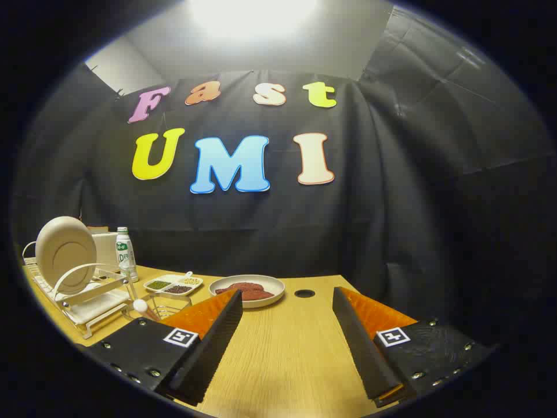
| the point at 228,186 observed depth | 79.7 centimetres |
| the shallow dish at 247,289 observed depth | 38.4 centimetres |
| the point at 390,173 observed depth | 73.6 centimetres |
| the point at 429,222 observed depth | 50.6 centimetres |
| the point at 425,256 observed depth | 48.9 centimetres |
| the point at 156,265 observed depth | 69.4 centimetres |
